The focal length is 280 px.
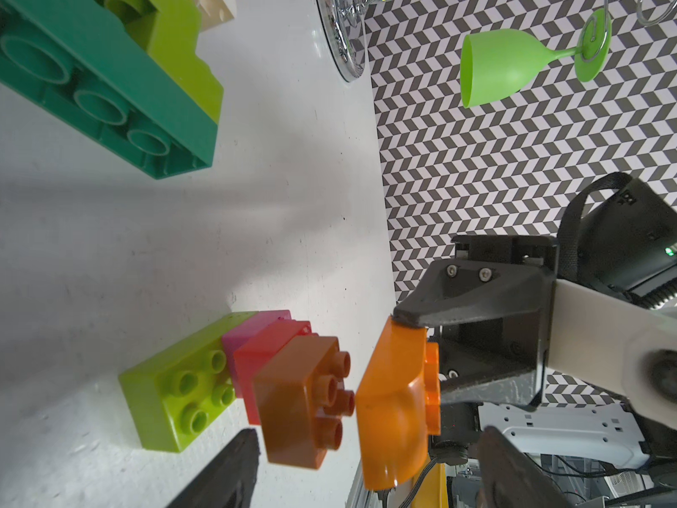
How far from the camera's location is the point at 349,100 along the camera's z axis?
447 mm

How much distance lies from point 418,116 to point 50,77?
64.1 cm

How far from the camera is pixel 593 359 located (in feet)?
0.442

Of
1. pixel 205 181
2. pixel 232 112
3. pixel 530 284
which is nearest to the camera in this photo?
pixel 530 284

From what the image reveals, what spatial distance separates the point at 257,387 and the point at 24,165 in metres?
0.096

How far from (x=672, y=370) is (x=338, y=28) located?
423mm

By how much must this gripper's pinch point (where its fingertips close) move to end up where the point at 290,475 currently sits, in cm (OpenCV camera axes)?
(-4.2, 9.9, 11.3)

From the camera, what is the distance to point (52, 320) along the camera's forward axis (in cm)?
9.5

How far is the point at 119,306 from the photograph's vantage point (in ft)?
0.371

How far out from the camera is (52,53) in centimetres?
8.4

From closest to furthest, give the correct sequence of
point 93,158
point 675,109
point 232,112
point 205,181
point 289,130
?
1. point 93,158
2. point 205,181
3. point 232,112
4. point 289,130
5. point 675,109

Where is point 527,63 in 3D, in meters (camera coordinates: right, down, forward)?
(0.248, -0.234, 0.373)

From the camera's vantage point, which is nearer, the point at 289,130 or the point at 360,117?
the point at 289,130

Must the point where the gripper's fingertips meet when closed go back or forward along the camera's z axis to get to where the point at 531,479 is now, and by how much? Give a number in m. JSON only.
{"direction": "back", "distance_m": 0.030}

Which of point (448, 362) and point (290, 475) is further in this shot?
point (290, 475)

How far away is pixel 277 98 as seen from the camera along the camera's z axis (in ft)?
0.800

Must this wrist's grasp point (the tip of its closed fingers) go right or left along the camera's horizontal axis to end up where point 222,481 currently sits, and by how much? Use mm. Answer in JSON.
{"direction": "left", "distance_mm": 34}

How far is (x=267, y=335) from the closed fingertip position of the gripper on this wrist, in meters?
0.058

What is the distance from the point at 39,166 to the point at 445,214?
0.652 metres

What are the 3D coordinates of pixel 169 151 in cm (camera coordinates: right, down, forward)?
(-6.6, -3.7, 11.7)

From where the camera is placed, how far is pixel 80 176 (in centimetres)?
10.7

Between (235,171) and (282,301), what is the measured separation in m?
0.092

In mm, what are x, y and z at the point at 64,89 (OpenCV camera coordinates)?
(-88, -49, 101)

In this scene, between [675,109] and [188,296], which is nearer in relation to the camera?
[188,296]

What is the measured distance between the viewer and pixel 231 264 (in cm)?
17.3

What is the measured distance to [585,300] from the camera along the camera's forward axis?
0.453 feet

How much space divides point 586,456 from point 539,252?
34.4 centimetres
